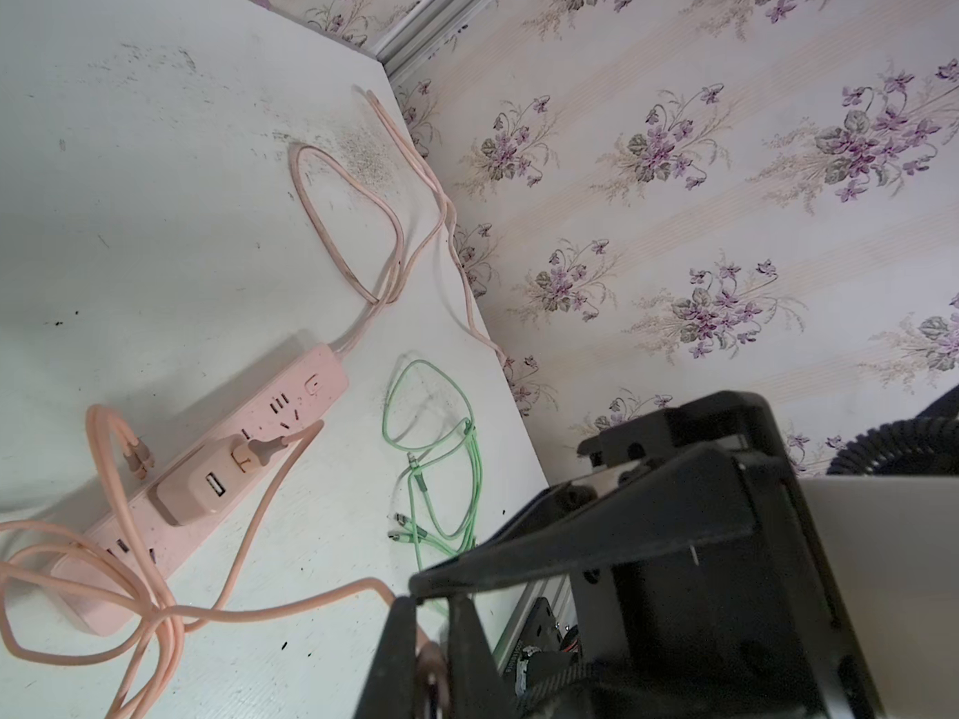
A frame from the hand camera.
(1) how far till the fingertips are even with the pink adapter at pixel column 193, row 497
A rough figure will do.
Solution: ~0.12 m.
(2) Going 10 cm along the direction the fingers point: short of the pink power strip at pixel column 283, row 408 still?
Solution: Yes.
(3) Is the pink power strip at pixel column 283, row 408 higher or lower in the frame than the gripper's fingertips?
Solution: Higher.
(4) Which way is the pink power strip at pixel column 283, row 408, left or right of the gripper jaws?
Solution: Left.
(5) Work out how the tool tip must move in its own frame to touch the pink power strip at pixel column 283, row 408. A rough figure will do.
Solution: Left by 0.11 m, then down by 0.10 m, then forward by 0.23 m.
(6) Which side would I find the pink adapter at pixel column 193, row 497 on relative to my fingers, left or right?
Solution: Left.
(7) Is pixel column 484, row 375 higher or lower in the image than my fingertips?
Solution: Higher.
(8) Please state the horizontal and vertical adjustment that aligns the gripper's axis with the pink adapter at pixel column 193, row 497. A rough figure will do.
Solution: Left by 0.12 m, then down by 0.08 m.
